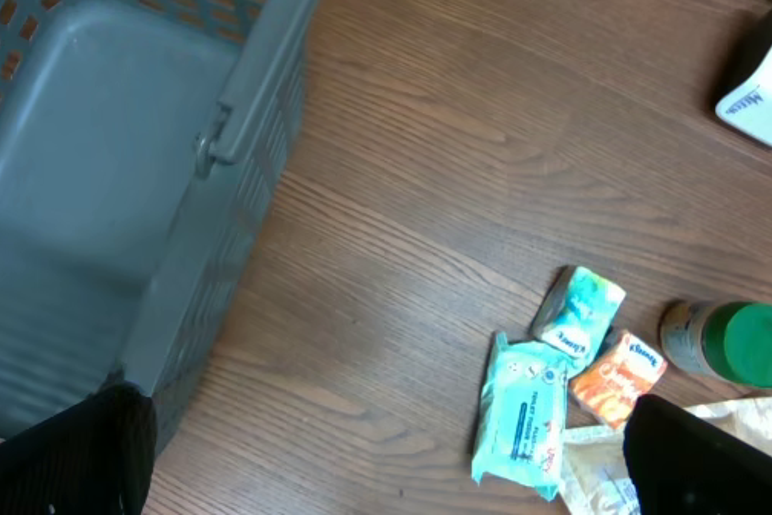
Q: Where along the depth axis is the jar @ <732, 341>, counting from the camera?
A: 38.1 centimetres
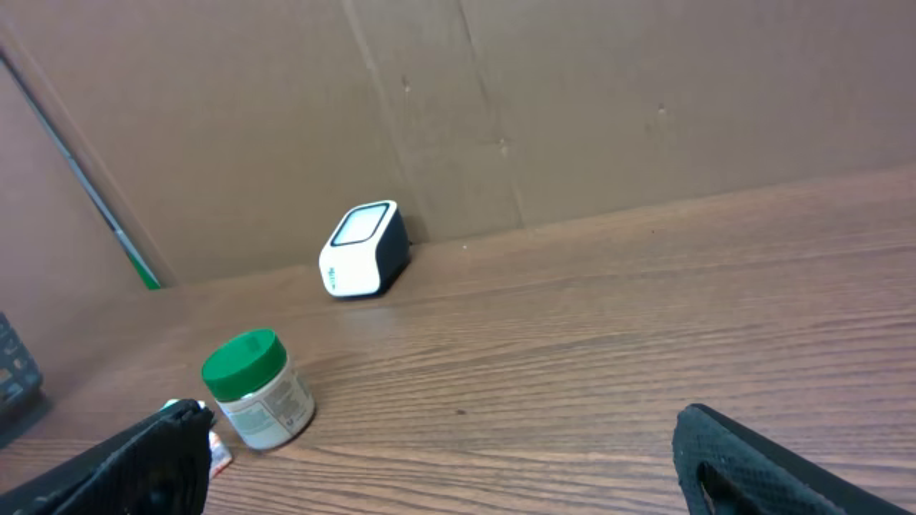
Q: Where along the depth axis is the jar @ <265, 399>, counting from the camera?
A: 37.5 centimetres
